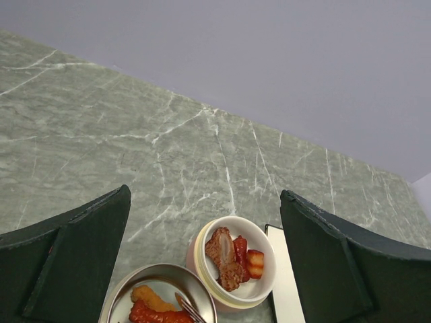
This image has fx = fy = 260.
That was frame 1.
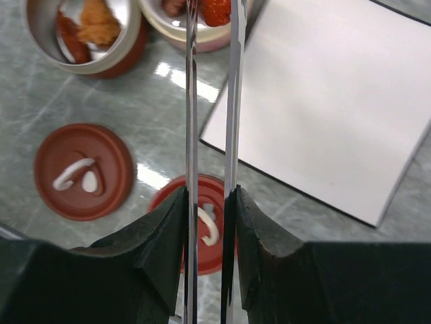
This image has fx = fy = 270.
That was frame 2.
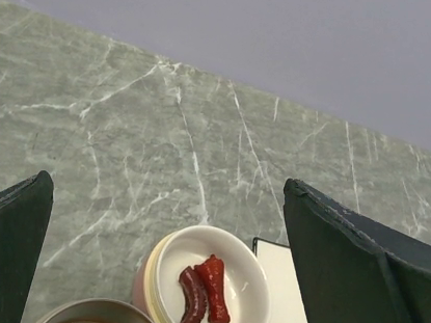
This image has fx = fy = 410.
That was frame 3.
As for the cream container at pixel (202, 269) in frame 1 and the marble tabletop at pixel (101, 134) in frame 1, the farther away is the marble tabletop.
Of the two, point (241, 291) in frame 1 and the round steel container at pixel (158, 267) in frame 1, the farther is point (241, 291) in frame 1.
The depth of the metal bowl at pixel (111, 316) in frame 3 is 30.9 cm.
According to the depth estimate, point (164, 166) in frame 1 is 43.3 cm from the camera.
